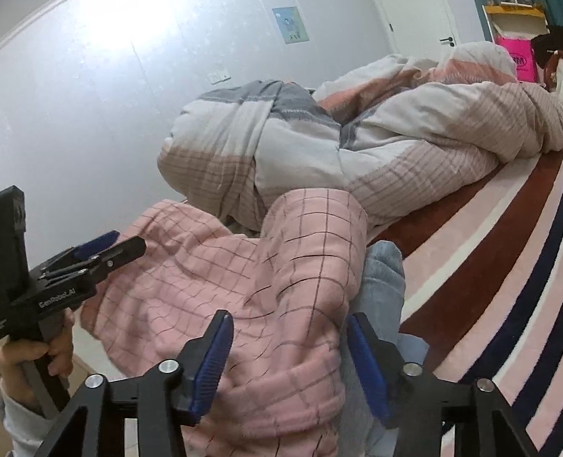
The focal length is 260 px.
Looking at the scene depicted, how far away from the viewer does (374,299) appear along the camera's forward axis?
16.3cm

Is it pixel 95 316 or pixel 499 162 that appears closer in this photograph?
pixel 95 316

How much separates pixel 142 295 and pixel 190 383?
0.18 m

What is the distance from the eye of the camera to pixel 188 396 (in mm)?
64

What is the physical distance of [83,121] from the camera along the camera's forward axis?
4.691ft

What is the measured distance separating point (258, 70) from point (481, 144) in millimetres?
2066

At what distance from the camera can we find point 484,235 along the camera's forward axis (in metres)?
0.35

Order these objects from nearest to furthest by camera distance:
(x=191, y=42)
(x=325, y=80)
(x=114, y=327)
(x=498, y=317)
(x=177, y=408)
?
(x=177, y=408) → (x=114, y=327) → (x=498, y=317) → (x=191, y=42) → (x=325, y=80)

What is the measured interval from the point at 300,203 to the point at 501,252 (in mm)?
368

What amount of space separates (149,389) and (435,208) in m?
0.52

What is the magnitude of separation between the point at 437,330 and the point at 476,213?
27.9 cm

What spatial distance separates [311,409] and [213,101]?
553 mm

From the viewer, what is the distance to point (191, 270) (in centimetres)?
23.8

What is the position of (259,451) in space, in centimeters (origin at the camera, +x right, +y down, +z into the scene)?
(-1.0, 9.0, 7.8)

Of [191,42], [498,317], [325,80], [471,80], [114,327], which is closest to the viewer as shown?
[114,327]

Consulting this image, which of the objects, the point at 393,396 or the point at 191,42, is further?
the point at 191,42

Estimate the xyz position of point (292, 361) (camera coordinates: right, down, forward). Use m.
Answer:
(0.004, 0.053, 0.096)

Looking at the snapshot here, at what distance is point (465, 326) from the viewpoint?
249 mm

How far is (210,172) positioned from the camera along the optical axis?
1.498 ft

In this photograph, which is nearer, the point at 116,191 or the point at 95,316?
the point at 95,316

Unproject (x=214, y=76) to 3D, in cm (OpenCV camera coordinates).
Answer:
(-54.8, -124.7, 184.9)

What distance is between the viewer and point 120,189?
1.74 metres

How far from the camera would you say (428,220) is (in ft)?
1.41
